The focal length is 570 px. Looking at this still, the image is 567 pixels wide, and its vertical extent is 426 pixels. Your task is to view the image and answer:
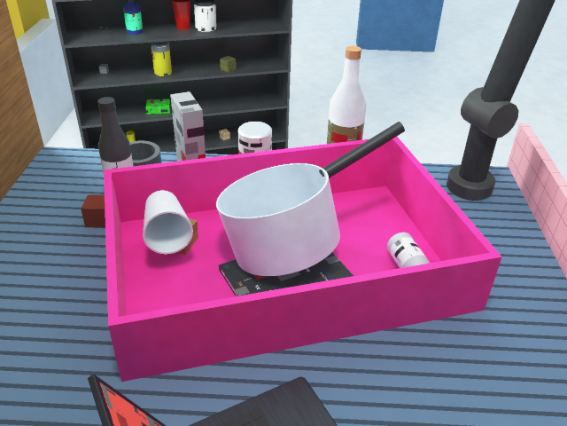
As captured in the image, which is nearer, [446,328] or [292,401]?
[292,401]

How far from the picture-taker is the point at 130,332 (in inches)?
30.53

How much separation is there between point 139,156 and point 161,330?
2.044 feet

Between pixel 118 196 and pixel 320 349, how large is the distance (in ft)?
1.621

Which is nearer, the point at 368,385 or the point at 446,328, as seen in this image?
the point at 368,385

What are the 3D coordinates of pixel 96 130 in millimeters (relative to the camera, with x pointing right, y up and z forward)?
(-779, 341, 2351)

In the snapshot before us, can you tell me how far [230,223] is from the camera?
932 mm

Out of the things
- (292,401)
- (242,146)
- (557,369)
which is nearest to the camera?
(292,401)

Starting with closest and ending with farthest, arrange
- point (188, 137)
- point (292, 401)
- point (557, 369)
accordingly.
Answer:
point (292, 401) < point (557, 369) < point (188, 137)

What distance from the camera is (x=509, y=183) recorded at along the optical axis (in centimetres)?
128.3

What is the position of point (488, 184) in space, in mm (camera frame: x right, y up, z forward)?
(440, 62, 1214)

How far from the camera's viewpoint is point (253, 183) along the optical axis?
3.508ft

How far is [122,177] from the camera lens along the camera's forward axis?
1.070 m

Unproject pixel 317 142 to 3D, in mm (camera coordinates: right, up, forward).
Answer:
(166, 342, 2746)

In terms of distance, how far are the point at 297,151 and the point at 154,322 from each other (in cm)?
49.9

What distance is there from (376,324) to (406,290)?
77 millimetres

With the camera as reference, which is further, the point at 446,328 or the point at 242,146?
the point at 242,146

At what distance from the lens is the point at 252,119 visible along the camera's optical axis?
251.0 centimetres

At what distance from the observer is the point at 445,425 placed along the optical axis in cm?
78.5

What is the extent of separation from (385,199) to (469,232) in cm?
28.7

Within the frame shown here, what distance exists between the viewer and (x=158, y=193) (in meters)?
1.033

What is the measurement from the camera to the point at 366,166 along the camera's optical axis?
1209mm

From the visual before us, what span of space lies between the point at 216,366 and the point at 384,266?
0.367m
